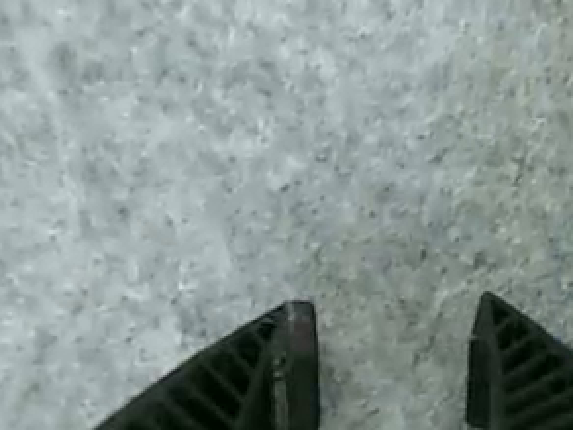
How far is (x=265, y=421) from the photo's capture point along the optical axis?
115 mm

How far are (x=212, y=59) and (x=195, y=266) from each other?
0.032 meters

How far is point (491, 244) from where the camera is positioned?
0.475ft

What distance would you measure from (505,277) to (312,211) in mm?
34

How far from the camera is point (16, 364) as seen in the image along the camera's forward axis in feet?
0.457

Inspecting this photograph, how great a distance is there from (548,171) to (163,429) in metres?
0.077

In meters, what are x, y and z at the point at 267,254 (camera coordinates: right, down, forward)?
(-0.003, 0.006, 0.141)

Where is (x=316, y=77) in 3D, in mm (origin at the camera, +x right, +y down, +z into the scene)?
(5, -21, 139)

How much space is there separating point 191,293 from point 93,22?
0.143 ft

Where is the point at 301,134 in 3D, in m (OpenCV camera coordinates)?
(0.002, -0.013, 0.140)

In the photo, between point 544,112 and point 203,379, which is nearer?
point 203,379

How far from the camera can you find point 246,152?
0.139 meters

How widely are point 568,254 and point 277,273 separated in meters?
0.049

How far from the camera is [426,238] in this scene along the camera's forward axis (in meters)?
0.143

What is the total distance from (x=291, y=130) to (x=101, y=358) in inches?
1.79

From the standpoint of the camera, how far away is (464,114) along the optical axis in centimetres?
14.2

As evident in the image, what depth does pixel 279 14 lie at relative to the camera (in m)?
0.137

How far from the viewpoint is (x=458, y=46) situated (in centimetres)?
14.0

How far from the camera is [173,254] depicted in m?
0.140

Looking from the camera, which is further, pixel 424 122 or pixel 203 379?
pixel 424 122
